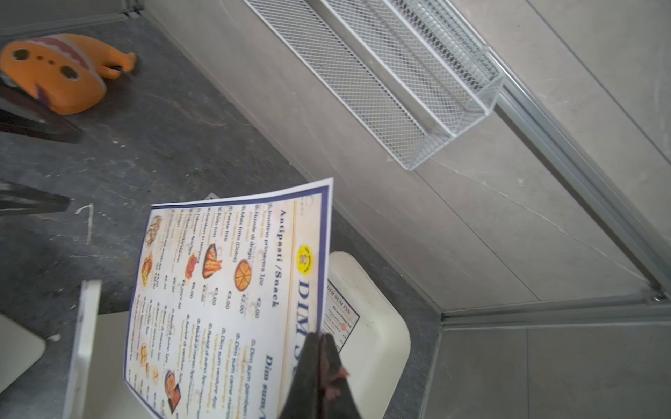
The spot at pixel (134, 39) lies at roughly 55.9 centimeters from the camera.
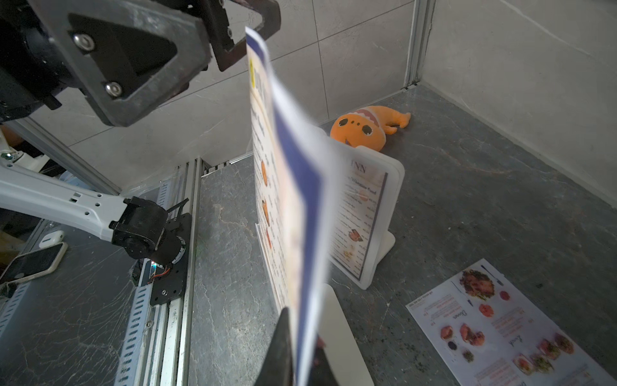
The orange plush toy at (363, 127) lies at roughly 44.8 centimeters from the camera.
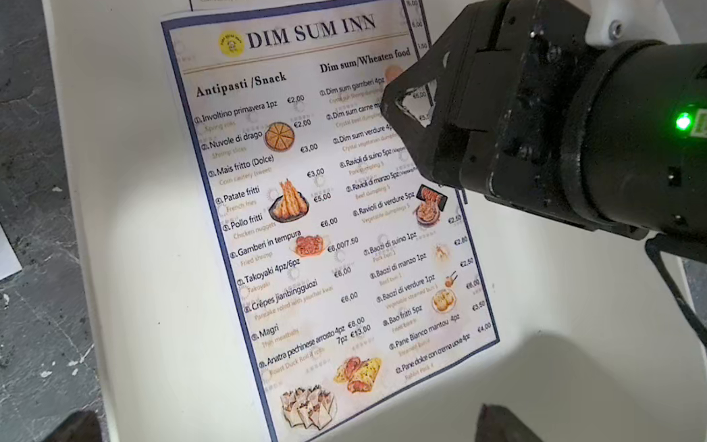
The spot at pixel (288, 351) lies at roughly 22.1 centimeters from the camera.
